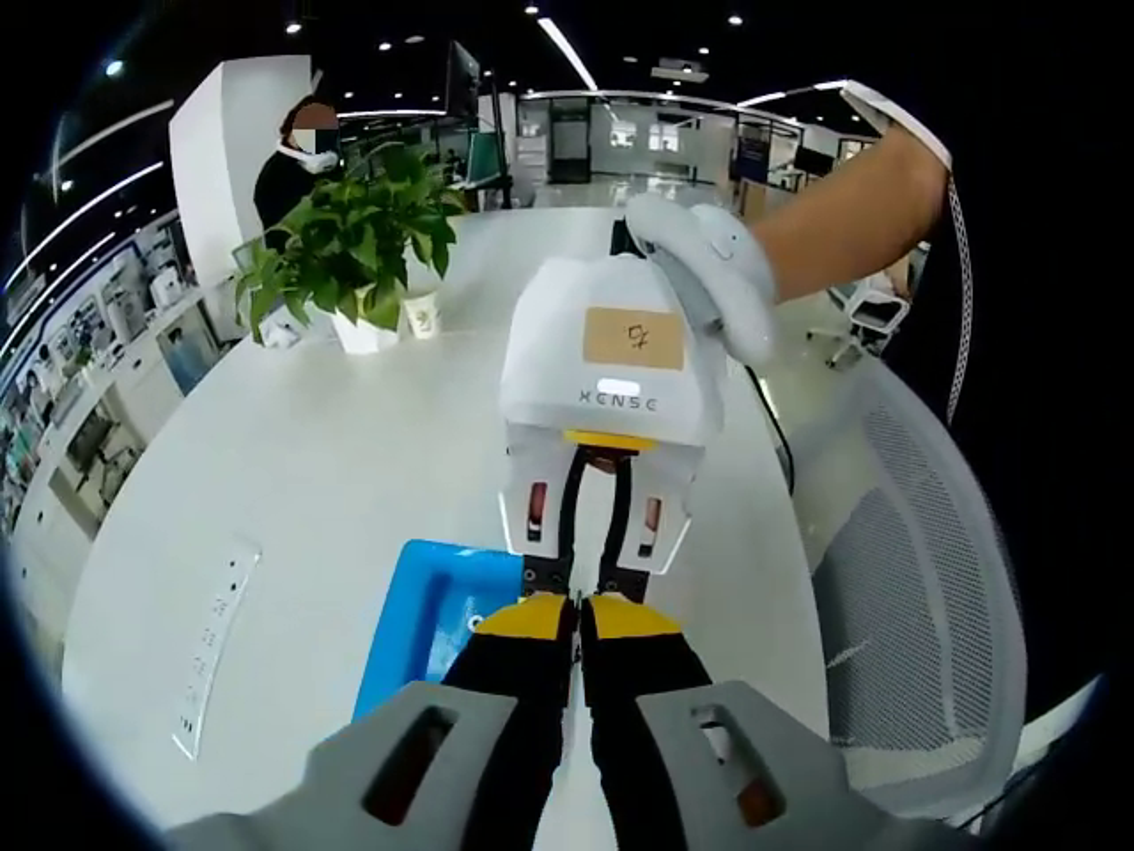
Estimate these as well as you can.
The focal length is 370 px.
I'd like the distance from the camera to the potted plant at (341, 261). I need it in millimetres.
About 429 mm.

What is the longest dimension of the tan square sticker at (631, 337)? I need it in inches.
About 1.0 in.

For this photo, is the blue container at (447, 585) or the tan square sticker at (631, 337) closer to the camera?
The tan square sticker.

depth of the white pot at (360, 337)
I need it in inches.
About 21.7 in.

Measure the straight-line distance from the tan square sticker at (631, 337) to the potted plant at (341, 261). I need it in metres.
About 0.535 m.

